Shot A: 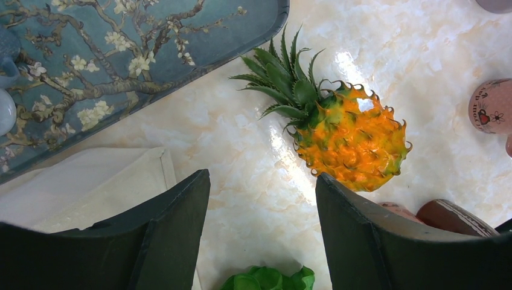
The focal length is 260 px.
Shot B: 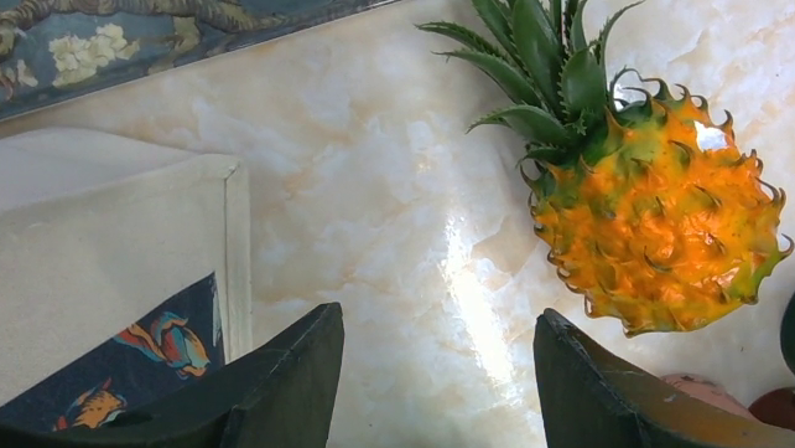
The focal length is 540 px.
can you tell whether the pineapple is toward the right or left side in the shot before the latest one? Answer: right
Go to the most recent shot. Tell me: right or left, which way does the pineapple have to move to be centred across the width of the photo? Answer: left
